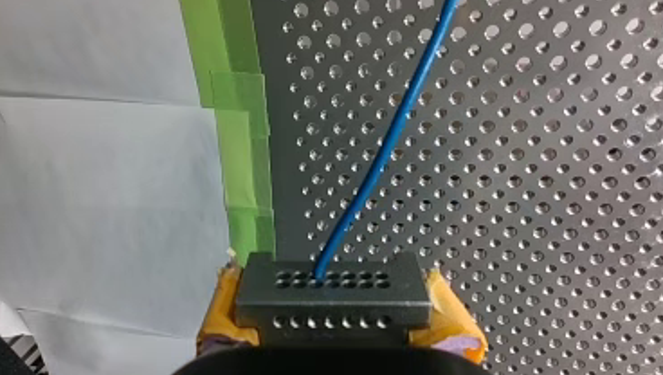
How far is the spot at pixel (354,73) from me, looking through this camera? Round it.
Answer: Approximately 37 cm
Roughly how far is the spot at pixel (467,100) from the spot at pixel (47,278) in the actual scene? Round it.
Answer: Approximately 45 cm
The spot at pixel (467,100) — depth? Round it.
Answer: Approximately 36 cm
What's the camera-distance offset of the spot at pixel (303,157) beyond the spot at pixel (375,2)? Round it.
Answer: Approximately 6 cm
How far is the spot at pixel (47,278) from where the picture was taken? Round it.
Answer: Approximately 55 cm
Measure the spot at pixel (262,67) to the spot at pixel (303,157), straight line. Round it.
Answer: Approximately 7 cm
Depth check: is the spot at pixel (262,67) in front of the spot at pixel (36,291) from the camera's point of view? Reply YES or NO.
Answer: YES
